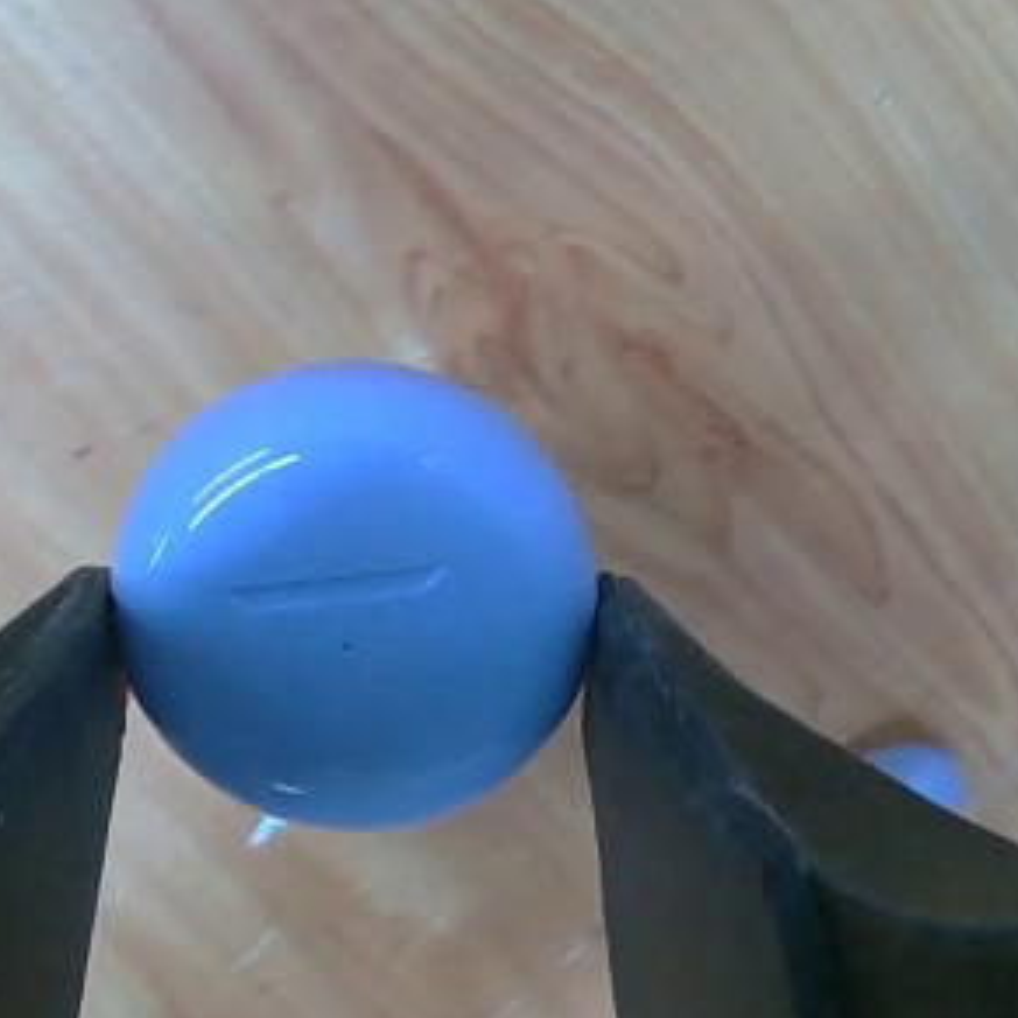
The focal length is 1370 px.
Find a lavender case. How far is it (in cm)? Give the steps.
Location: (351, 519)
Endpoints: (117, 596), (596, 596)
Size in pixels = 596 - 117 = 479 px
Physical size ≈ 4.7 cm
Depth = focal length * physical size / size in pixels = 1370 * 4.7 / 479 = 13.4 cm
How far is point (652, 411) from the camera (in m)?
0.191
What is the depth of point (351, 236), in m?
0.188
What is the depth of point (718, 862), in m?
0.085
